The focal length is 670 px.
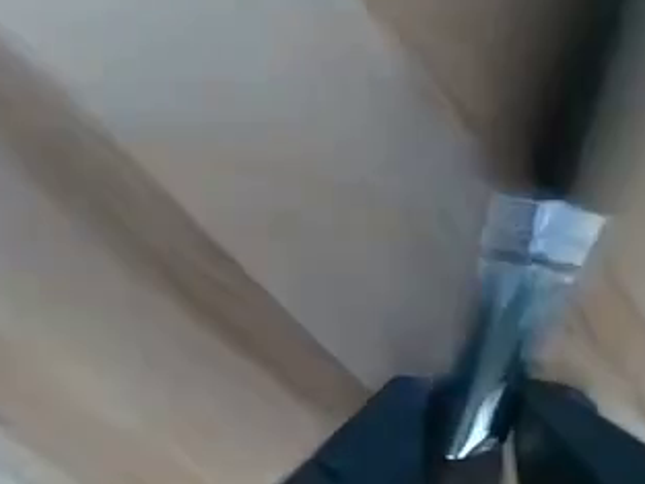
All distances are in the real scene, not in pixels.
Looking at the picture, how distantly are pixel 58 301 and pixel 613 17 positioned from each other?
7.4 cm

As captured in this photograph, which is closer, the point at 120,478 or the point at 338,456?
the point at 338,456

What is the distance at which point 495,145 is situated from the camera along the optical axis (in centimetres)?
6.9

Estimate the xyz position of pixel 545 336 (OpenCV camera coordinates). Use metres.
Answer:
(0.028, 0.012, 0.081)

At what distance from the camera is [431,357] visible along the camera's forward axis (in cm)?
8.5

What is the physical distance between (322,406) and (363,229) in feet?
0.104

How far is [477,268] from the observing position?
0.077 m

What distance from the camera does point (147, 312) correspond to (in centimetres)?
9.0

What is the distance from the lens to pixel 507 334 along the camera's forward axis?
81 mm

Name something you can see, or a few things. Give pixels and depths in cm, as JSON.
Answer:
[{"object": "shiny stretch", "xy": [477, 384], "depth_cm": 8.5}]

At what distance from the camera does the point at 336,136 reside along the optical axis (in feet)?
0.233

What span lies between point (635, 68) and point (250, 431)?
0.071 metres

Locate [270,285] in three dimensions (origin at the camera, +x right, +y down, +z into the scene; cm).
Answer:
(-0.6, 0.5, 8.2)

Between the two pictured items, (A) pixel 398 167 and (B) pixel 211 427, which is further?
(B) pixel 211 427

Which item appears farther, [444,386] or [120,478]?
[120,478]

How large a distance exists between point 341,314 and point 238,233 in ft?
0.052

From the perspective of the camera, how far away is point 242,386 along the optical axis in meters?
0.094

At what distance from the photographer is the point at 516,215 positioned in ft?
0.240
